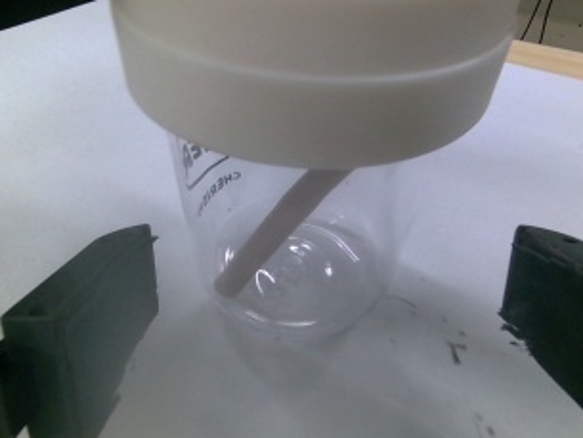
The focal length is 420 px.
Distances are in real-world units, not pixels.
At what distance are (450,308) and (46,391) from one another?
126 mm

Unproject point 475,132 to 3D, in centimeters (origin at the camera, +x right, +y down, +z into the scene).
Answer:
(10.1, -4.7, 22.7)

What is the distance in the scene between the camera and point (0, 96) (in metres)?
0.290

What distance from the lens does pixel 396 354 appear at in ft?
0.444

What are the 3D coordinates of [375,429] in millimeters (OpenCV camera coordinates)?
(24, 60, 119)

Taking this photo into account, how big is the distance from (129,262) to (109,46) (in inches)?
13.19

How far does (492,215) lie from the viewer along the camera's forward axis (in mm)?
180

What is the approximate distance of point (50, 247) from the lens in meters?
0.179

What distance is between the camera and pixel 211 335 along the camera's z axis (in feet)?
0.473

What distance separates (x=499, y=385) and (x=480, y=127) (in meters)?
0.152

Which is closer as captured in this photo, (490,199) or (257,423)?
(257,423)

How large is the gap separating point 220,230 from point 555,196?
15.2 centimetres

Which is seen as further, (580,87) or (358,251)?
(580,87)

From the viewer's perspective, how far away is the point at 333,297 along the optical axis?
0.503 ft

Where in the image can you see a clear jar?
[297, 247]

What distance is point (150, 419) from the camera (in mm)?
124

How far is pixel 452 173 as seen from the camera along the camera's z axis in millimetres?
203

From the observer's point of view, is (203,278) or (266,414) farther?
(203,278)
